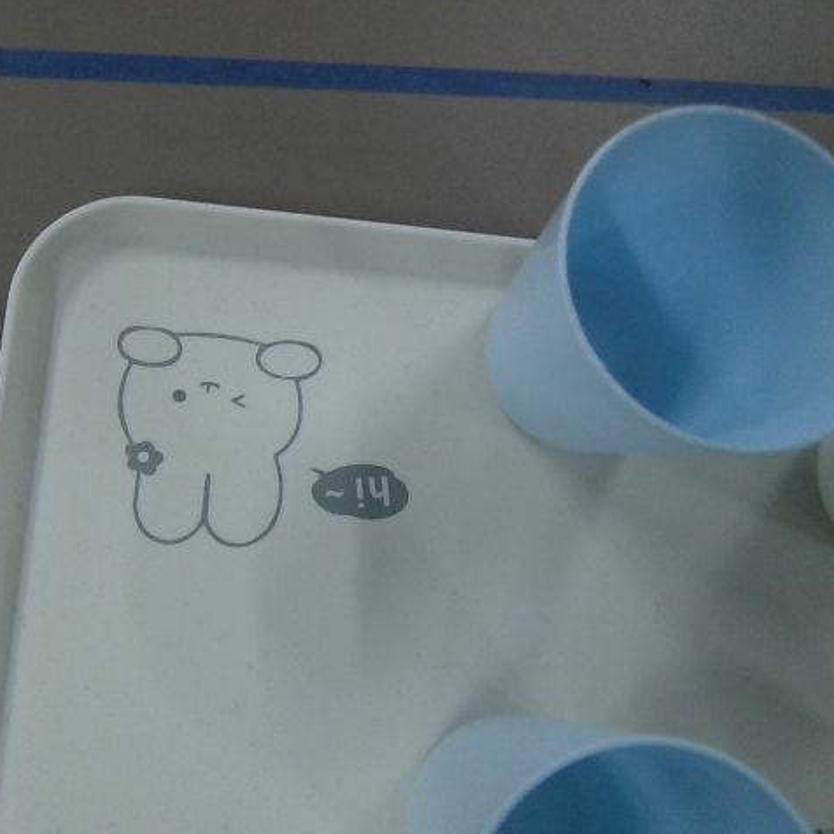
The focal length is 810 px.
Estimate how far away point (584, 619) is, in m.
0.238
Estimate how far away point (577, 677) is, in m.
0.235
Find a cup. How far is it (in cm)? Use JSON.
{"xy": [687, 309], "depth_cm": 23.2}
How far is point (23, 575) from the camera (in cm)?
22.5
